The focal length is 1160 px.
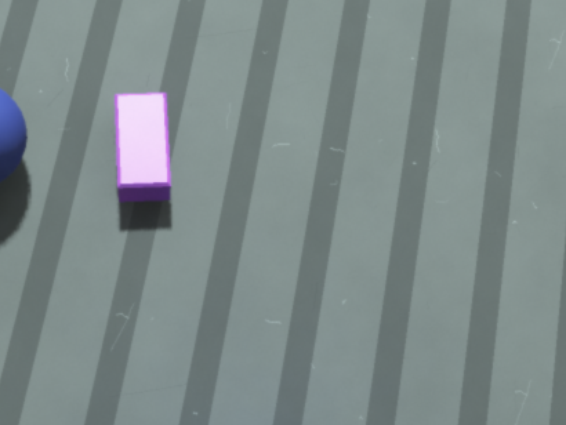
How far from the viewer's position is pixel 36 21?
1.736 ft

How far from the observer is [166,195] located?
19.60 inches

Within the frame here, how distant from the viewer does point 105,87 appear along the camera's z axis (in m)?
0.521

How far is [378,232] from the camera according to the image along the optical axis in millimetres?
510
